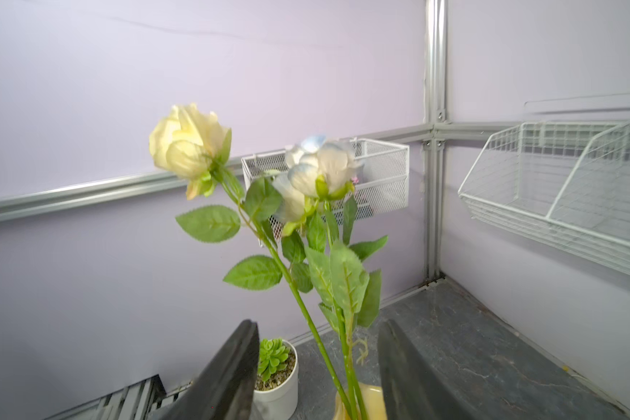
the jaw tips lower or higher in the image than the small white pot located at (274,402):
higher
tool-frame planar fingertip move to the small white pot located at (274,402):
63 millimeters to the left; 332 millimeters down
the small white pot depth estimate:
365 millimeters
